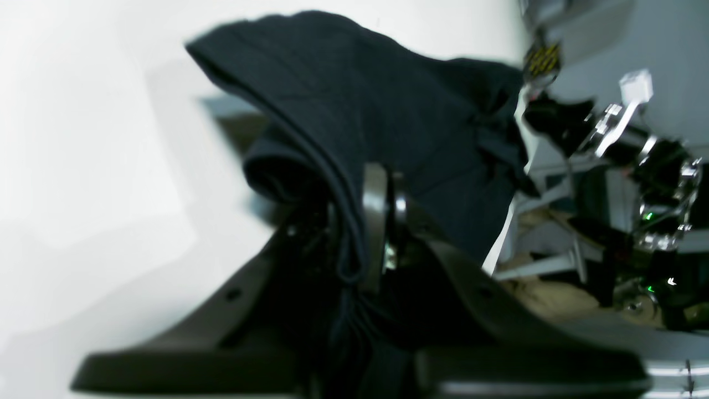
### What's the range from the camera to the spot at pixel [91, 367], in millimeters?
The spot at pixel [91, 367] sits about 38mm away.

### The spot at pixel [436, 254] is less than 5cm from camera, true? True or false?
False.

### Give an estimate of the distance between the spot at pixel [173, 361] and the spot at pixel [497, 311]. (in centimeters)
5.7cm or so.

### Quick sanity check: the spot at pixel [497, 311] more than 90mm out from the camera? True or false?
False.

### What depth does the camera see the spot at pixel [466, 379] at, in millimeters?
Somewhere near 39mm.

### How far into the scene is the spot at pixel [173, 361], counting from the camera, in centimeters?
The depth is 3.9cm.

